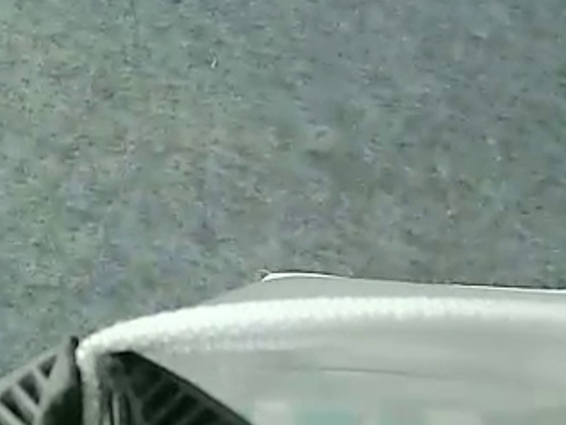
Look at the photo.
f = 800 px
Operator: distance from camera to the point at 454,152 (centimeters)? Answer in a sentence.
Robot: The point at 454,152 sits 37.8 centimeters from the camera.
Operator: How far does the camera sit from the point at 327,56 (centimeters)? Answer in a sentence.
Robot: Measured from the camera, the point at 327,56 is 38.9 centimeters away.
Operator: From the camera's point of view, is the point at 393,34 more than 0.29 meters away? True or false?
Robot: true
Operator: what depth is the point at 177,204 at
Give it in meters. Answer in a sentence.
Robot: In camera coordinates, the point at 177,204 has a depth of 0.335 meters.
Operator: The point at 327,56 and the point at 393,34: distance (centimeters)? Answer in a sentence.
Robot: The straight-line distance between the point at 327,56 and the point at 393,34 is 3.7 centimeters.
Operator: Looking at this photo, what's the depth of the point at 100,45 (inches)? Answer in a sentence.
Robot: The point at 100,45 lies at roughly 14.5 inches from the camera.
